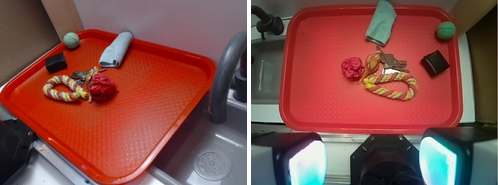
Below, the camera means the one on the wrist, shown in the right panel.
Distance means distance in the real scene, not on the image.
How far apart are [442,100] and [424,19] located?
203mm

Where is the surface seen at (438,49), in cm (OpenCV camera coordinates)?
(16.8, -10.7, 29.6)

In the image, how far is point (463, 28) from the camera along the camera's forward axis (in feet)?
0.852

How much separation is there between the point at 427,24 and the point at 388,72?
0.162 m

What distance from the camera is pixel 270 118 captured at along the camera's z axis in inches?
11.69

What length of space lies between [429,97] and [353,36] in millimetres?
231

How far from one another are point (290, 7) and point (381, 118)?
14.51 inches

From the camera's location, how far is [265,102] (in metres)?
0.302

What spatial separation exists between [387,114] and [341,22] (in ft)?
0.834

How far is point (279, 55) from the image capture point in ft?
1.028

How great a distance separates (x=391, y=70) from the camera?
0.953 ft

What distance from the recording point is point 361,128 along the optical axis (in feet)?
0.893

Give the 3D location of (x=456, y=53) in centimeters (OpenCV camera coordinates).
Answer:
(20.2, -9.3, 27.8)

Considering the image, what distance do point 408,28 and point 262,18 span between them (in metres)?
0.355

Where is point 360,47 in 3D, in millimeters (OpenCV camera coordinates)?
(-19, -111, 303)

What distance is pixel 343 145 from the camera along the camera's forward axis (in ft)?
0.933

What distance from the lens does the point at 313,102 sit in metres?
0.292

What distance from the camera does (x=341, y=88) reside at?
0.294 meters
